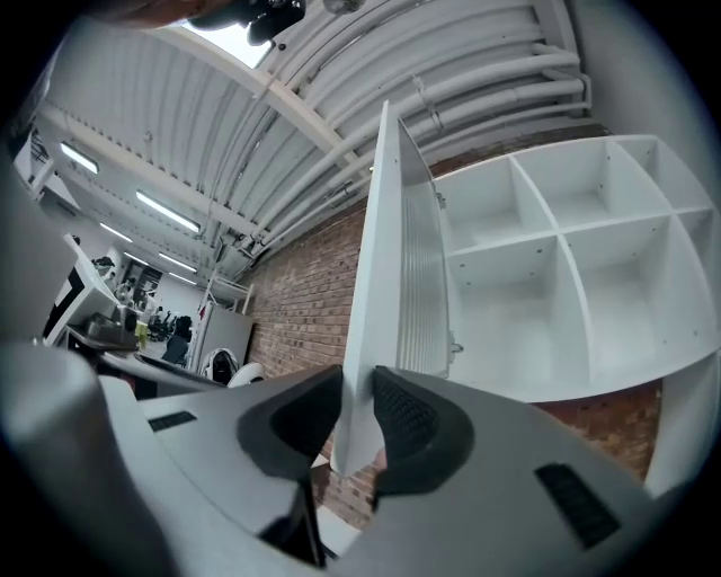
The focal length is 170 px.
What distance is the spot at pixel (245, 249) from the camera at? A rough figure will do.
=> 243 centimeters.
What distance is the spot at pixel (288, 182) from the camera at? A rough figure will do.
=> 165 centimeters.
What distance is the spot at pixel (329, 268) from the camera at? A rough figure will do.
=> 126 centimeters.
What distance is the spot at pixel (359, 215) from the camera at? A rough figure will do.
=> 127 centimeters.
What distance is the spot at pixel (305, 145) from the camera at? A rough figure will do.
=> 126 centimeters.
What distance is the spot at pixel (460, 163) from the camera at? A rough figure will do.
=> 82 centimeters.
